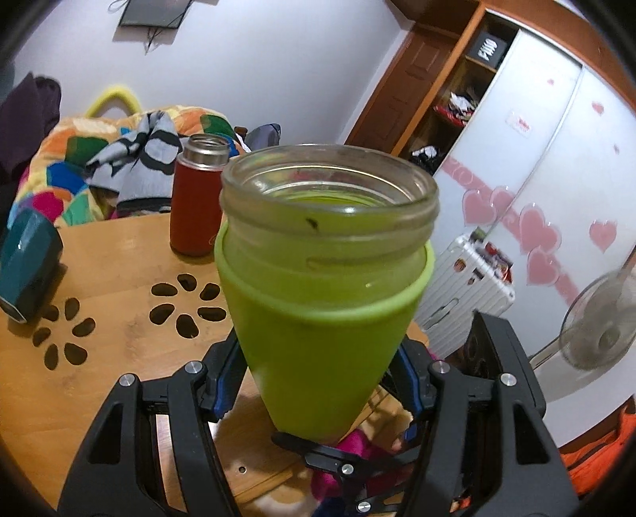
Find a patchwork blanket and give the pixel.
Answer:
(80, 158)

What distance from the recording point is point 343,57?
162.0 cm

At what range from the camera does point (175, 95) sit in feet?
3.757

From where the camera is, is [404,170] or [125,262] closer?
[404,170]

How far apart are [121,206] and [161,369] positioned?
32.2 centimetres

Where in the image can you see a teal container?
[26, 261]

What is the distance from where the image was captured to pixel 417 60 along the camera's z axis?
1.617m

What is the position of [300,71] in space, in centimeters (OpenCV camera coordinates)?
(-14.3, -149.3, 155.3)

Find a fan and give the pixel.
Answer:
(600, 330)

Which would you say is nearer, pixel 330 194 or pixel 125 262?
pixel 330 194

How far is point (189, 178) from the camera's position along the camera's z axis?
7.65 inches

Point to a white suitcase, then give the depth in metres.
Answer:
[469, 294], 0.826 metres

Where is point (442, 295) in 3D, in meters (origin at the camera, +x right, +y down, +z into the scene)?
(0.514, 0.160, 0.915)

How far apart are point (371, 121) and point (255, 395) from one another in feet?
8.249

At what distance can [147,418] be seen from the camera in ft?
0.165

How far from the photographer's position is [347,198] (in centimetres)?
8.2

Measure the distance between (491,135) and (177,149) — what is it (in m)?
1.453

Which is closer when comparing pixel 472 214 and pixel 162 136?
pixel 162 136

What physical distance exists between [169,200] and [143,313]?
0.259m

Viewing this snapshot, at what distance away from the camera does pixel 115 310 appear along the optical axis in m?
0.161

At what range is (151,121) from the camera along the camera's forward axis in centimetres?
43.9
